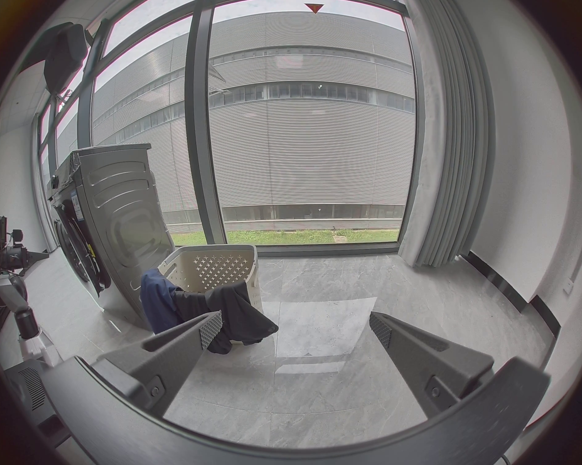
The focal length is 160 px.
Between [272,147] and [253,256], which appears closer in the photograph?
[253,256]

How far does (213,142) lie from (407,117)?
4.391 feet

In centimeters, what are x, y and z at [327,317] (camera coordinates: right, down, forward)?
(17.3, 40.3, 69.5)

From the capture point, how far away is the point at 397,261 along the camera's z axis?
1.052m

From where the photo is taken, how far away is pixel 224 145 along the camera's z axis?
0.922 metres

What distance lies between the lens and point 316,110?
0.831 meters

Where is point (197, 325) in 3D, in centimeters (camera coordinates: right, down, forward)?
(-5.6, 5.6, 8.0)

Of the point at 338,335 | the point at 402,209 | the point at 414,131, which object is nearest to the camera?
the point at 338,335

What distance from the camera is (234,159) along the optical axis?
961 millimetres

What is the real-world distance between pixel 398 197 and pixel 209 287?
137.9 centimetres

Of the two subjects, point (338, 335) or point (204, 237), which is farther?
point (204, 237)

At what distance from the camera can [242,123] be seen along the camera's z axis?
0.864 metres

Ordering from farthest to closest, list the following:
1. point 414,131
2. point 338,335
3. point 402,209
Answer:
point 402,209
point 414,131
point 338,335

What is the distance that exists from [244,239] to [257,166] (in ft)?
1.830

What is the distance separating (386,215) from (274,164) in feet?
2.990

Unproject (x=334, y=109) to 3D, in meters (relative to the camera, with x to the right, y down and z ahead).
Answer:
(0.269, -0.765, 0.823)

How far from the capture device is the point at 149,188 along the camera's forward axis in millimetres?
599

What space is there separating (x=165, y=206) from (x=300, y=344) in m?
1.342

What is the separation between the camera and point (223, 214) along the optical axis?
44.49 inches

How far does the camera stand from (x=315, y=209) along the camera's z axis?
1115 mm

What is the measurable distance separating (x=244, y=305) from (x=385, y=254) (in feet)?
3.747

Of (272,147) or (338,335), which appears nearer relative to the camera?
(338,335)

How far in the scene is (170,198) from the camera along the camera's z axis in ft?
3.446
